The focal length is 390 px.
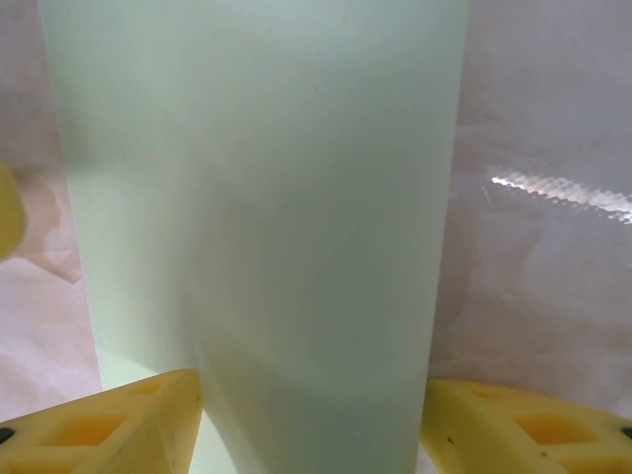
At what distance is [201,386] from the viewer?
9.0 centimetres

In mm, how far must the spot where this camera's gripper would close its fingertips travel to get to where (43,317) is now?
74

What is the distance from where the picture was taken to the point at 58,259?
0.09m

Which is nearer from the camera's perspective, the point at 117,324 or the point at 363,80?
the point at 363,80

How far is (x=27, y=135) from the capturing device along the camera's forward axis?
3.34 inches

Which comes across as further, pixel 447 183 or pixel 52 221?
pixel 52 221

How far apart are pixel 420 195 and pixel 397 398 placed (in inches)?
1.65

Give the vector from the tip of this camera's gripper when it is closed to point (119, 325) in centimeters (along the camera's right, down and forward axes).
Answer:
(-4.8, -1.5, 0.0)

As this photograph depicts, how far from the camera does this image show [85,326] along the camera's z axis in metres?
0.10

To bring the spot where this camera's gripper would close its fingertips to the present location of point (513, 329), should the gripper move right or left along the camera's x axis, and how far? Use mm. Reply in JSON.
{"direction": "right", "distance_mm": 38}

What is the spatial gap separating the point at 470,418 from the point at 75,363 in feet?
0.33

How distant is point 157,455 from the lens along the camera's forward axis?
71 millimetres

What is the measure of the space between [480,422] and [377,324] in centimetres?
2.5

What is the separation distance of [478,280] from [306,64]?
0.05 m

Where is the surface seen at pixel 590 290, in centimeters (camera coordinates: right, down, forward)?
(5.1, 0.9, 7.1)

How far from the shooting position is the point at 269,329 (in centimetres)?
7.7

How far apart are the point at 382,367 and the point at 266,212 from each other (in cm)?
3.8

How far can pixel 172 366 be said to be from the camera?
0.09 meters

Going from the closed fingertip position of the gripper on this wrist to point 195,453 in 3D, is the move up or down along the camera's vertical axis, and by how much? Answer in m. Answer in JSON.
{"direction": "down", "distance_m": 0.020}

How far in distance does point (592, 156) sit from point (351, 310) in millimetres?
49

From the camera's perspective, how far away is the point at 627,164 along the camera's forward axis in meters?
0.06

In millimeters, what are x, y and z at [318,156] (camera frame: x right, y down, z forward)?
(0, -14, 66)

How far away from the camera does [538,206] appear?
0.225 ft

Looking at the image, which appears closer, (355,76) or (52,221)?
(355,76)

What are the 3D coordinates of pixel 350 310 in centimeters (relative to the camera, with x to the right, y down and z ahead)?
(0.6, 1.3, 7.3)
